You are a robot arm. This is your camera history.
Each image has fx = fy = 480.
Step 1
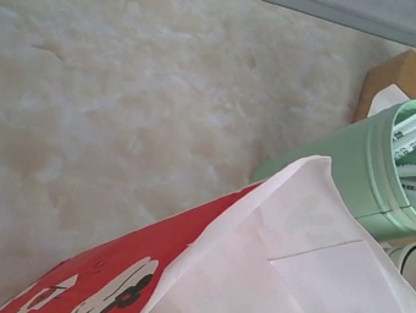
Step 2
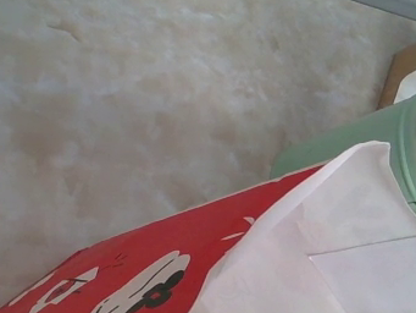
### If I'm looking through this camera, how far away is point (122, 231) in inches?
Around 14.4 inches

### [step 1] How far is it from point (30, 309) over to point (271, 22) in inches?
Around 17.7 inches

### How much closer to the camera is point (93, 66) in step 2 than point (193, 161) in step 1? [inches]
2.4 inches

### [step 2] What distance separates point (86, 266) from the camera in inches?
Around 9.2 inches

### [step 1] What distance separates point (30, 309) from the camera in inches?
Around 8.7 inches

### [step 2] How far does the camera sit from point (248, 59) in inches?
Around 19.5 inches

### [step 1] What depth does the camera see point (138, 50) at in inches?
Around 17.9 inches

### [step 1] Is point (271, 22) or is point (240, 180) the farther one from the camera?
Point (271, 22)

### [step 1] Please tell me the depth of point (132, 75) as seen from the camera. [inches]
Around 17.4 inches

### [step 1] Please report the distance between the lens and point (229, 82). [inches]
Around 20.1 inches

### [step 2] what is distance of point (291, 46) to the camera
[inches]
Around 21.1 inches

